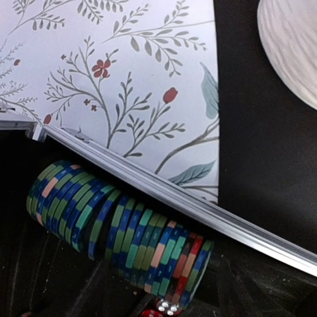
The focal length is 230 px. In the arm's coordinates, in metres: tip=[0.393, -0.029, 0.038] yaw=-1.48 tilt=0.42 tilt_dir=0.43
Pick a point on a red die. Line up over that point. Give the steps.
Red die: pixel (161, 309)
Spot straight below the gripper: (164, 269)
Offset right in the picture ~ -0.005 m
Offset up in the picture ~ -0.040 m
Picture right, in the arm's axes = (cos(yaw), sin(yaw)) = (cos(-1.48), sin(-1.48)) = (0.091, -0.996)
Picture up, in the arm's axes = (-sin(yaw), cos(yaw)) = (0.996, 0.091)
Move = offset right * picture right + offset up * picture up = -0.005 * (0.091, -0.996) + (-0.040) * (0.996, 0.091) = (-0.040, 0.001) m
Goal = tip + move = (0.393, -0.029) + (-0.040, 0.001) = (0.353, -0.028) m
Length of the move = sqrt((-0.040)**2 + 0.001**2) = 0.040 m
Lined up before the move (within 0.02 m)? 0.040 >= 0.02, so no
